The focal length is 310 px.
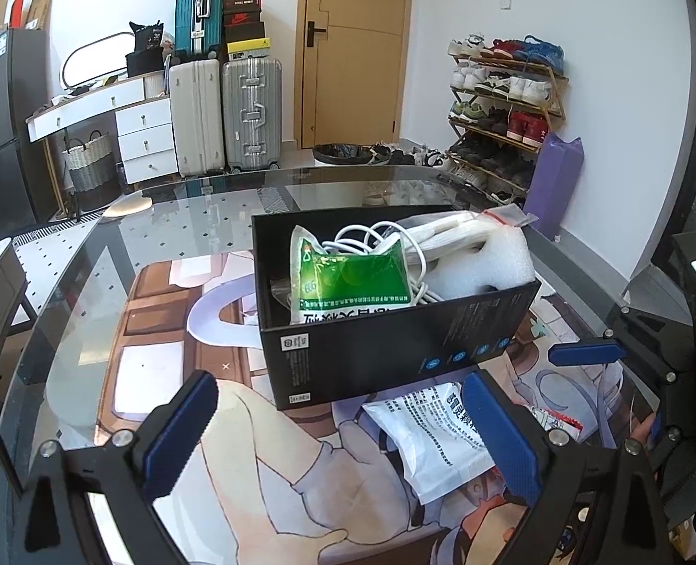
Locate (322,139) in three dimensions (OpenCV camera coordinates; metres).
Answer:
(-0.204, -1.163, 2.298)

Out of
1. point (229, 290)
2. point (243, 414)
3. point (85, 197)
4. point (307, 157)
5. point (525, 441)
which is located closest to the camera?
point (525, 441)

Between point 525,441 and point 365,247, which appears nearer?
point 525,441

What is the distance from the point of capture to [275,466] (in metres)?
0.15

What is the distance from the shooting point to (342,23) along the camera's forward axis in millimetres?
1707

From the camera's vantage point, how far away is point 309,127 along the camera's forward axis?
2191mm

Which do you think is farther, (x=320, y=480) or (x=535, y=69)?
(x=535, y=69)

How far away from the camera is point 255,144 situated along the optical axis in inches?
64.60

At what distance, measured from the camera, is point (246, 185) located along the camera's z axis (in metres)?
0.48

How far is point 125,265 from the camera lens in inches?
11.25

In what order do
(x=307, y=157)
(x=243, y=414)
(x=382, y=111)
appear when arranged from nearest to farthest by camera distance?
(x=243, y=414) < (x=307, y=157) < (x=382, y=111)

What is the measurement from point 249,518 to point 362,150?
1353 mm

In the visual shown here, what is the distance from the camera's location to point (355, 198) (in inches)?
18.71

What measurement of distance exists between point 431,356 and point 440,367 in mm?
21

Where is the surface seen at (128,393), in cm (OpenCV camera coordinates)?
(-15.4, 7.8, 16.4)

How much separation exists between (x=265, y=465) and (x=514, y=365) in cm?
19.5

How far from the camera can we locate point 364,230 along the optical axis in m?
0.20

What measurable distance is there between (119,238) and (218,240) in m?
0.16

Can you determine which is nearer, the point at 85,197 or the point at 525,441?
the point at 525,441

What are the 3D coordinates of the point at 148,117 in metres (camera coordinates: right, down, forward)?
(-1.125, -0.945, 1.280)

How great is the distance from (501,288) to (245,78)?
5.846 ft

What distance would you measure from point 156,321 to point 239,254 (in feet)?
0.38

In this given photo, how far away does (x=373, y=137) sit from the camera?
246.2cm
